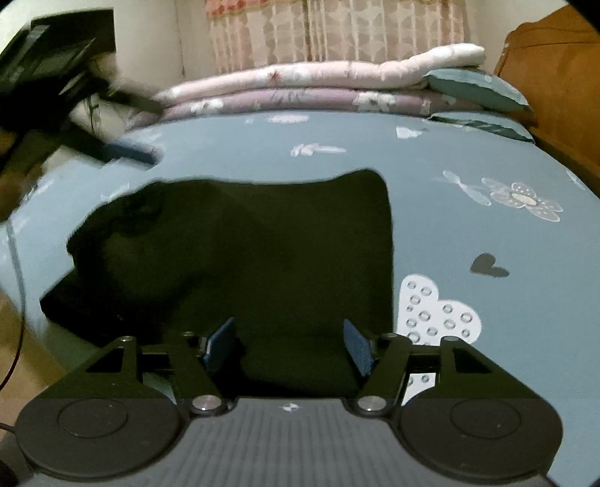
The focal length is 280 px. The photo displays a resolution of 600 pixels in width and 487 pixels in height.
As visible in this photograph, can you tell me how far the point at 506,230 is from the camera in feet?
0.86

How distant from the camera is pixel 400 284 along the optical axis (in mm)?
212

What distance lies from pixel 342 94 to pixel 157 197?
36.22 inches

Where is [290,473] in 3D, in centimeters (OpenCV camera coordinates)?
(0.0, 3.6, 3.7)

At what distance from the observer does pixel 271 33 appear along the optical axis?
1957mm

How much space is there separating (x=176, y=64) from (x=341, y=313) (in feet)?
9.75

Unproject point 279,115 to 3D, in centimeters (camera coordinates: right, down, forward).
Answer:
(-4.4, -49.9, 89.9)

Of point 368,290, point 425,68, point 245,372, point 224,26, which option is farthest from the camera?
point 224,26

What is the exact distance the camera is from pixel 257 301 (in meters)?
0.19

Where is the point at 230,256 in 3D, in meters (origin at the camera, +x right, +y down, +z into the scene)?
(-0.050, -0.001, 0.223)

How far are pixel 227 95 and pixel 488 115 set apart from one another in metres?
1.10

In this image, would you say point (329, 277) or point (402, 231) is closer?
point (329, 277)

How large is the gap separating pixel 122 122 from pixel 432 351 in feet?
8.19

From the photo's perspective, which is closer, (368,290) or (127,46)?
(368,290)

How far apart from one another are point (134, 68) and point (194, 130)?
173.6cm

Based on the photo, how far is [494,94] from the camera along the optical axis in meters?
0.66

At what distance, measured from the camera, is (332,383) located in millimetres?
137

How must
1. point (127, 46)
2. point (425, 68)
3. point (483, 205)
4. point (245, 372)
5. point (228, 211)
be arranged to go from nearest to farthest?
1. point (245, 372)
2. point (228, 211)
3. point (483, 205)
4. point (425, 68)
5. point (127, 46)

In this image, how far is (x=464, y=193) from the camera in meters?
0.34

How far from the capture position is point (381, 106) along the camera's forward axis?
894 mm

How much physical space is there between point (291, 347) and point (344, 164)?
0.36 meters

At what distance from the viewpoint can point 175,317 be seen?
17.8cm
